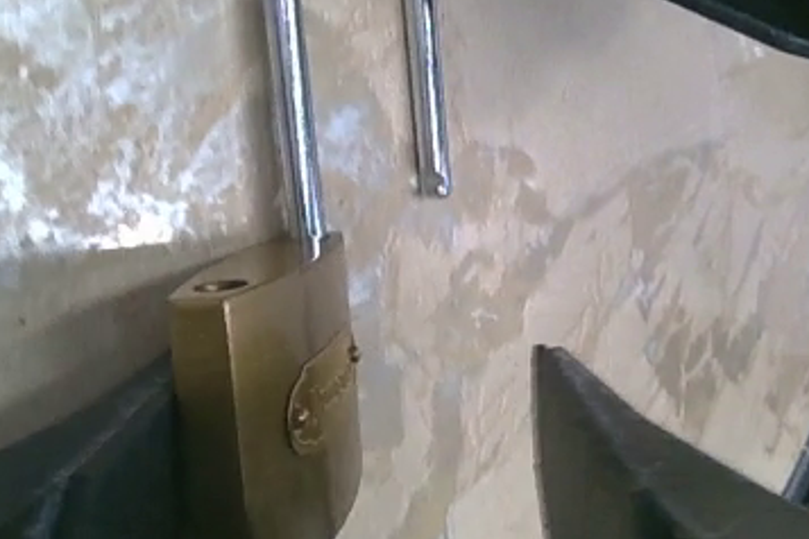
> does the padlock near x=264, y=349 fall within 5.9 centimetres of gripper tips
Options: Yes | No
Yes
